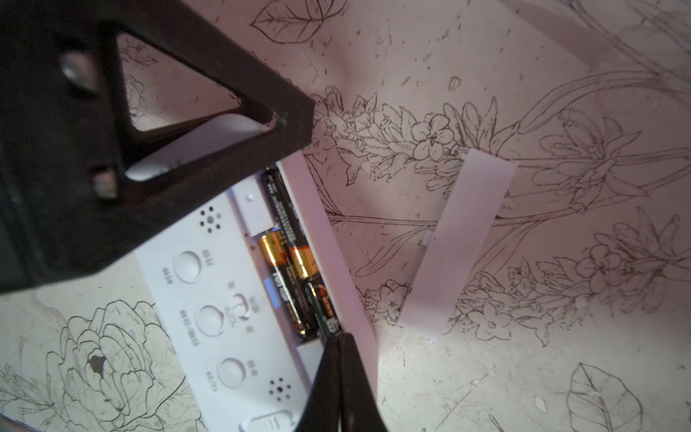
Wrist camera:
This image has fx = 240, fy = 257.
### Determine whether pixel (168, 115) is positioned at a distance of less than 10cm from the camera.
No

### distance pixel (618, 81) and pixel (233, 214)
18.1cm

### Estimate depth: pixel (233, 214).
9.6cm

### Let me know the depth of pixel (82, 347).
17.4cm

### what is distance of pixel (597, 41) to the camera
11.2cm

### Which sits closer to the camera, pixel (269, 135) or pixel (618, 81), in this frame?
Pixel (269, 135)

